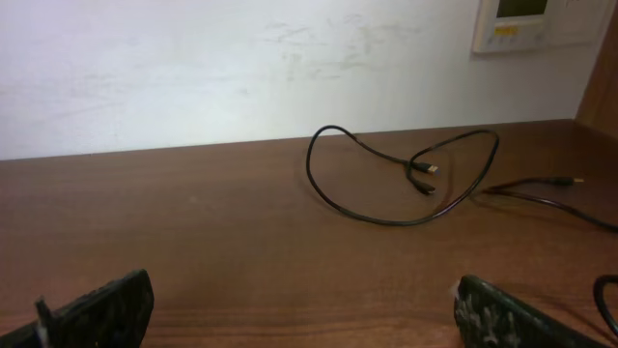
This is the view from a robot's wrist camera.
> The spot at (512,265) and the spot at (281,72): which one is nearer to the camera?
spot at (512,265)
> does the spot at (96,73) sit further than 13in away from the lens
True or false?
true
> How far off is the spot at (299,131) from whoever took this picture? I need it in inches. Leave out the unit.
24.6
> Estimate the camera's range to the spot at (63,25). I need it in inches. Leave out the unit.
20.2
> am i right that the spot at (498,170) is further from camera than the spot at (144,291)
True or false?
true
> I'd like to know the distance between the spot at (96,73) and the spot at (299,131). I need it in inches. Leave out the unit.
15.0
